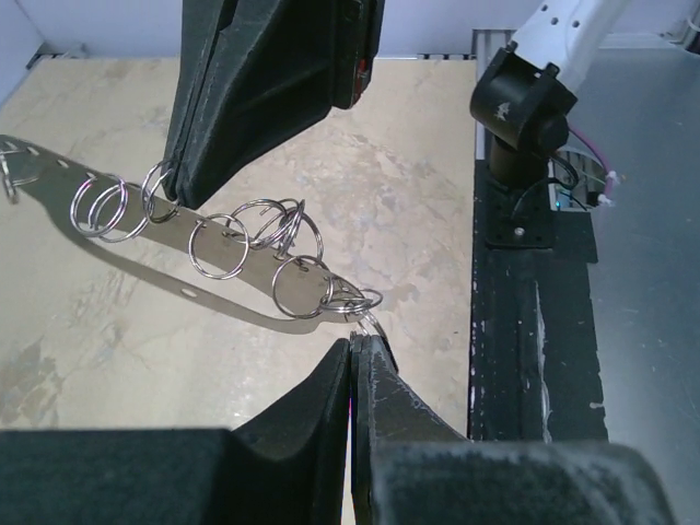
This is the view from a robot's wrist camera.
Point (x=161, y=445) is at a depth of 3.4 centimeters.
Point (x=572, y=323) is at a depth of 42.3 centimeters.
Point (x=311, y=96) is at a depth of 19.8 centimeters.
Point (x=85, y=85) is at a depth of 75.1 centimeters.
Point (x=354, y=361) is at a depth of 12.5 centimeters.
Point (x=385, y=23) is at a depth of 69.8 centimeters.
